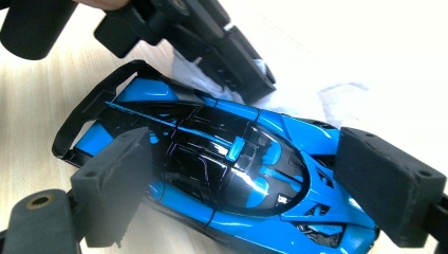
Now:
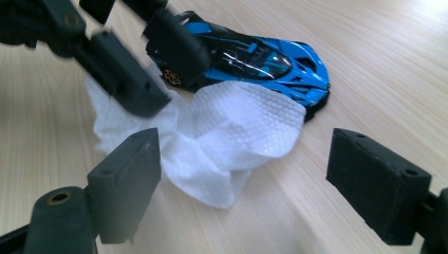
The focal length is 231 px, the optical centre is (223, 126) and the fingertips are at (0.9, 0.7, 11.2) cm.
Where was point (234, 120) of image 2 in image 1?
out of view
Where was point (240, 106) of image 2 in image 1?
out of view
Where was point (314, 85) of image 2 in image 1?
[353, 221]
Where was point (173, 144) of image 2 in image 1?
out of view
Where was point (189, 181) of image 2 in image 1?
out of view
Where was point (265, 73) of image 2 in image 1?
[261, 196]
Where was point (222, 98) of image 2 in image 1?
out of view
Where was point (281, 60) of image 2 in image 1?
[289, 163]
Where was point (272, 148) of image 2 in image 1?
out of view
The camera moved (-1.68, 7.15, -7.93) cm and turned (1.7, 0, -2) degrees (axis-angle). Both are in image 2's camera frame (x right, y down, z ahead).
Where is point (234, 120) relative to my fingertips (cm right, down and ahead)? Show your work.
Match in image 1: out of view, so can't triangulate
Depth by eye ~ 13.3 cm
Right of the camera = (x - centre x) * depth / focal length = (234 - 223) * 13.3 / 231 = 0.6 cm
Down from the camera = (y - centre y) * depth / focal length = (120 - 126) * 13.3 / 231 = -0.3 cm
From the fingertips = (right, down, depth) - fingertips = (0.6, -0.3, 13.3) - (0.9, 0.7, 11.2) = (-0.3, -1.0, 2.1) cm
Would the fingertips close on that exact spot? no
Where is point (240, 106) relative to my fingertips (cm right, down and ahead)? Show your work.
Match in image 1: out of view, so can't triangulate
Depth by eye ~ 14.8 cm
Right of the camera = (x - centre x) * depth / focal length = (240 - 223) * 14.8 / 231 = 1.1 cm
Down from the camera = (y - centre y) * depth / focal length = (106 - 126) * 14.8 / 231 = -1.3 cm
From the fingertips = (right, down, depth) - fingertips = (1.1, -1.3, 14.8) - (0.9, 0.7, 11.2) = (0.2, -2.0, 3.6) cm
Would the fingertips close on that exact spot? no
